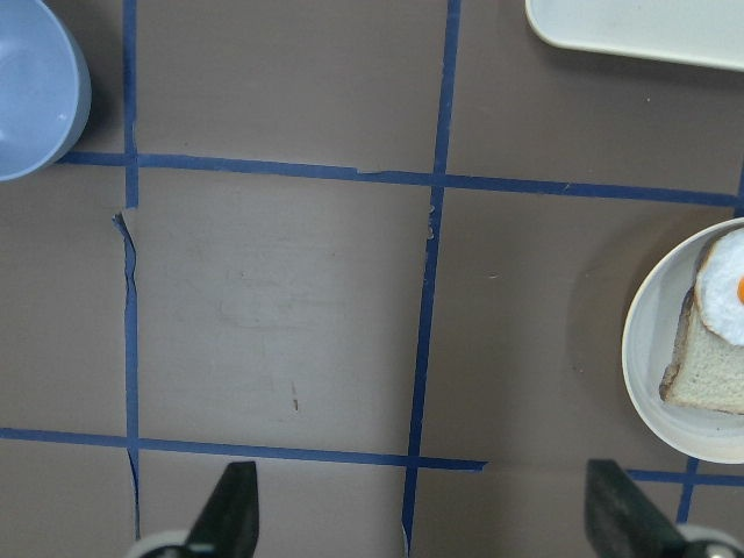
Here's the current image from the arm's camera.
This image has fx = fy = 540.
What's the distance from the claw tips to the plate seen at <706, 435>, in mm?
396 mm in a straight line.
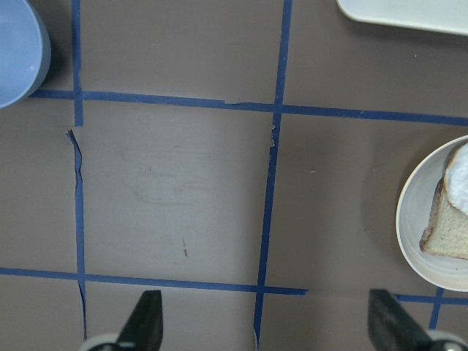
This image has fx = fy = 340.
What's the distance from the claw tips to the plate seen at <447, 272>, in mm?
388 mm in a straight line.
